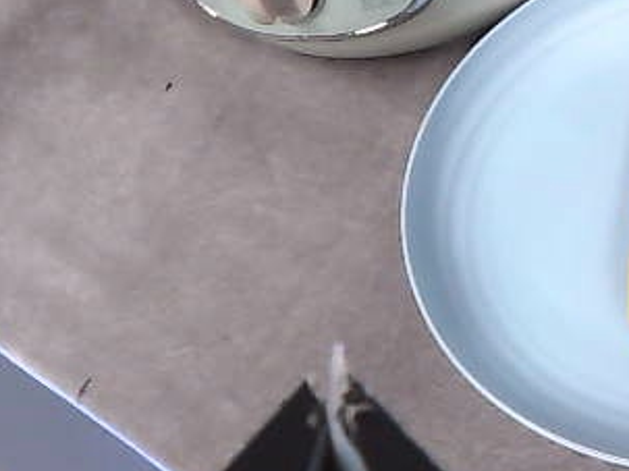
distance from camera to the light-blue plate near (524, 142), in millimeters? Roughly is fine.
372
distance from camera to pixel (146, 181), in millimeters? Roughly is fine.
458
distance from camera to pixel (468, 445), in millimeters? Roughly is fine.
334
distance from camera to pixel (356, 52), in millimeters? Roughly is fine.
400
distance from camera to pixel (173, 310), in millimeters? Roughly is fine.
417
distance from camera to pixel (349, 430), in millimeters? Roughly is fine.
111
